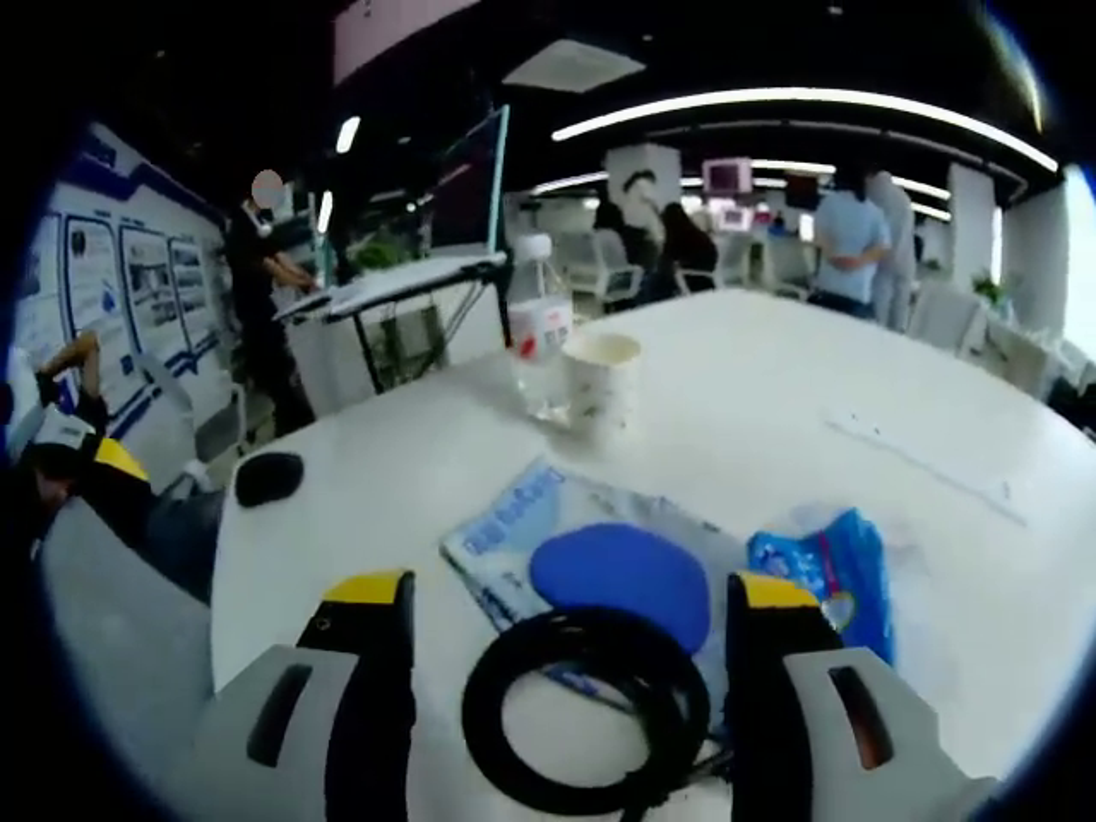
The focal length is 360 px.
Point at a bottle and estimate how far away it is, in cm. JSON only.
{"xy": [538, 298], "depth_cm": 31.2}
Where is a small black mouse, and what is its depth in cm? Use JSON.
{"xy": [268, 478], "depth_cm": 27.3}
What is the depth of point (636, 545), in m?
0.206
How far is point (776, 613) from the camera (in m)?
0.072
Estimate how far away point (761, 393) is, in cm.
38.2
